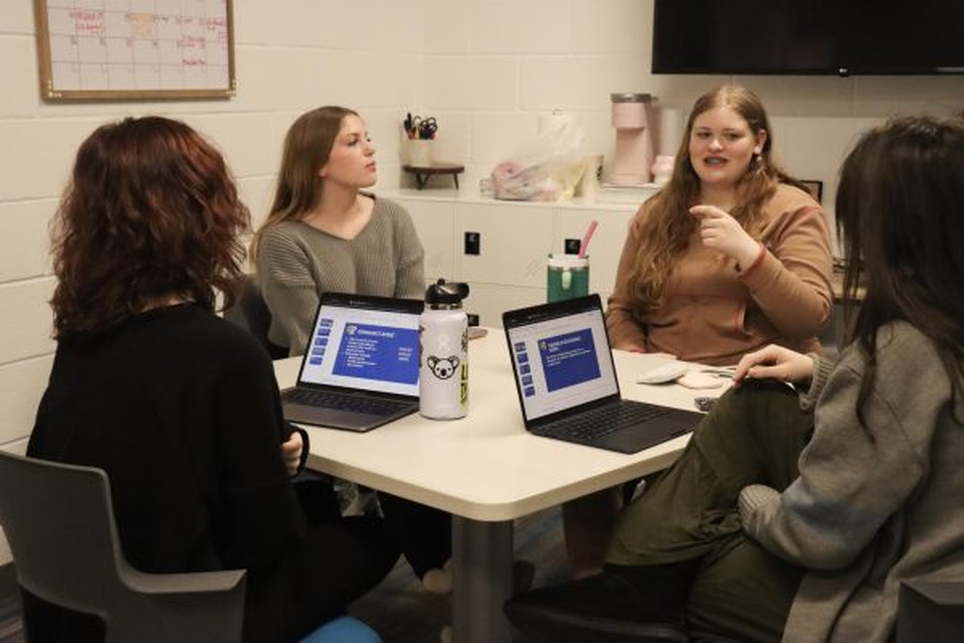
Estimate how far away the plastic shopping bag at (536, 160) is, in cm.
388.9
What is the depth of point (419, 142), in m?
4.14
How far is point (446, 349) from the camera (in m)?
1.93
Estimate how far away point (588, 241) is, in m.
3.52
